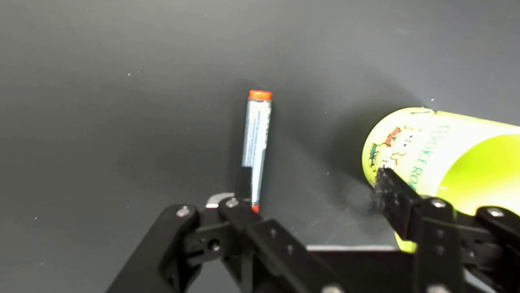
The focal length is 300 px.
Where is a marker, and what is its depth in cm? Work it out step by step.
Pixel: (258, 100)
Opposite edges: (242, 149), (265, 152)
Apparent size = √((265 - 242)² + (152 - 149)²) = 23 px
True size ≈ 1.8 cm
Depth = focal length × true size / apparent size = 300 × 1.8 / 23 = 23.5 cm
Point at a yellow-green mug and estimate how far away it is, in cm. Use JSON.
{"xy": [450, 151], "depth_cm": 15.9}
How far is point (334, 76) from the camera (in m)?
0.243
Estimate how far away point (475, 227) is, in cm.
11.3
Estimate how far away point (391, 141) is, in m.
0.215
